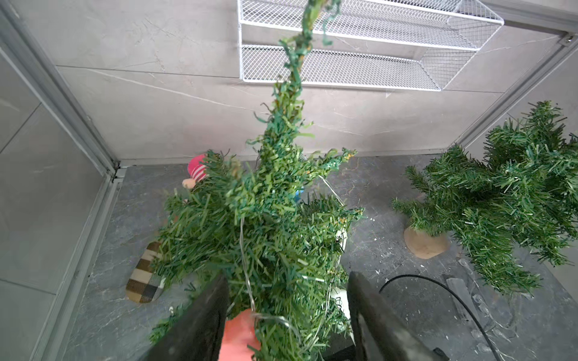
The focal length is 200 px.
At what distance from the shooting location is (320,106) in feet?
1.80

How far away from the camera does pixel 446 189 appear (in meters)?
0.39

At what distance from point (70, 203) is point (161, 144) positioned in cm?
21.8

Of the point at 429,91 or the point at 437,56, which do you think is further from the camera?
the point at 429,91

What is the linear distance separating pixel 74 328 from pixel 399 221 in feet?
2.34

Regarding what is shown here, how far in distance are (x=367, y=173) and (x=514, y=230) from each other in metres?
0.37

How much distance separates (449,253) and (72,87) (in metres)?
0.94

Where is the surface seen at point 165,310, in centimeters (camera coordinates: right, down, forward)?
(-22.5, 23.8, 37.0)

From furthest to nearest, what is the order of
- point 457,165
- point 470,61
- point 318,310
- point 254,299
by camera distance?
point 470,61, point 457,165, point 318,310, point 254,299

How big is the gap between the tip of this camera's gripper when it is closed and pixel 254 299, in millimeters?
63

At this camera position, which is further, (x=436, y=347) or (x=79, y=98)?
(x=79, y=98)

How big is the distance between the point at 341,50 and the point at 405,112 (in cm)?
31.5

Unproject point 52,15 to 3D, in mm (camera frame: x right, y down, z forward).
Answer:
(-385, -240, 328)

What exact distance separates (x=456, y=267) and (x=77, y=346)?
30.98 inches

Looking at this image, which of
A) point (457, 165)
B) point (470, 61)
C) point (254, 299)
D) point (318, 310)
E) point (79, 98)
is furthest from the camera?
point (470, 61)

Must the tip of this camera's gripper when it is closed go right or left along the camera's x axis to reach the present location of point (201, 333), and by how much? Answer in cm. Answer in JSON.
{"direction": "left", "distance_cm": 2.7}

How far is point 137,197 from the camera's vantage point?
48.3cm

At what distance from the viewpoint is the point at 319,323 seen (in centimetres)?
21.1

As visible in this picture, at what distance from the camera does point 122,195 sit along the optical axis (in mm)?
480

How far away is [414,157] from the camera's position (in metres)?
0.74

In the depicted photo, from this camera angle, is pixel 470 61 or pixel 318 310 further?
pixel 470 61

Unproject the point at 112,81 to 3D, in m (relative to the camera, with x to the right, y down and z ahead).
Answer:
(-0.367, -0.176, 0.419)

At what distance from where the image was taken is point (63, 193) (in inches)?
16.60

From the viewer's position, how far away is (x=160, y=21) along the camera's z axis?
1.172 ft

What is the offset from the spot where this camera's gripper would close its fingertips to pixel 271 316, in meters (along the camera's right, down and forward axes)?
(-0.011, 0.039, 0.039)

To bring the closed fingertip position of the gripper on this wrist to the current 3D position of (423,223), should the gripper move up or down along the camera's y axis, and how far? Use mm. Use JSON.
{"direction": "down", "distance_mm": 41}

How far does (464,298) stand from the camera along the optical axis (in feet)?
1.53
